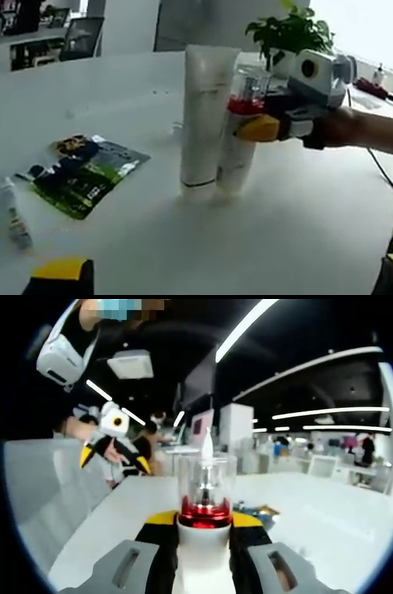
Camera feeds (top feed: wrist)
Is the dark printed packet at pixel [86, 172] or is the white pump bottle at pixel [238, 146] the farther one from the camera? -> The dark printed packet.
What's the 3D distance the tall white tube at pixel [206, 116] to the white pump bottle at pixel [238, 146]? -> 61 millimetres.
From the camera, how far is the tall white tube at pixel [206, 116]? -> 253 millimetres.
